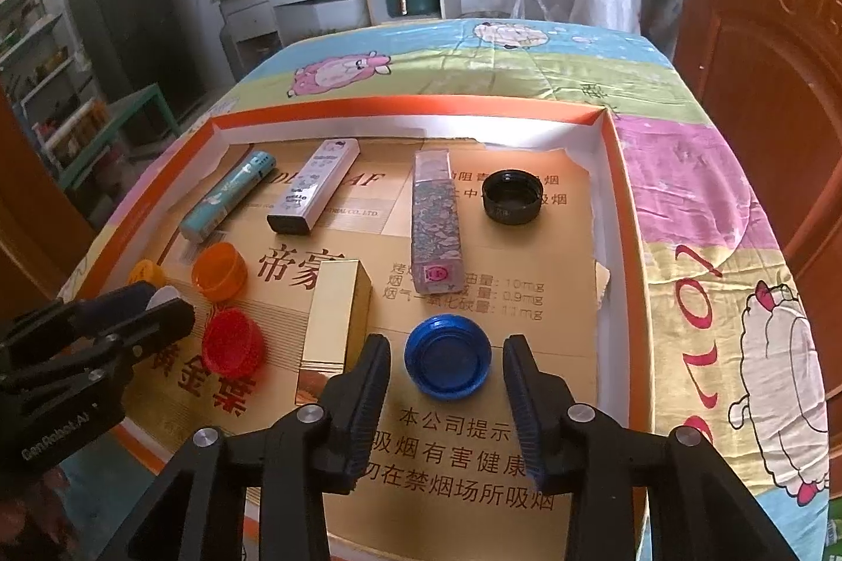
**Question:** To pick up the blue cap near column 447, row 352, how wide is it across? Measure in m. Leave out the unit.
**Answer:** 0.030

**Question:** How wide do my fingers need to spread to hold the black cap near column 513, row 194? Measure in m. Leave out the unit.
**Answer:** 0.029

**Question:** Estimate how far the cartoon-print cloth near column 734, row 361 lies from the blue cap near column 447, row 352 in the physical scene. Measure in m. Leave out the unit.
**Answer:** 0.128

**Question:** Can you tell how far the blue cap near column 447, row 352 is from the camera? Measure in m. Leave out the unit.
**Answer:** 0.124

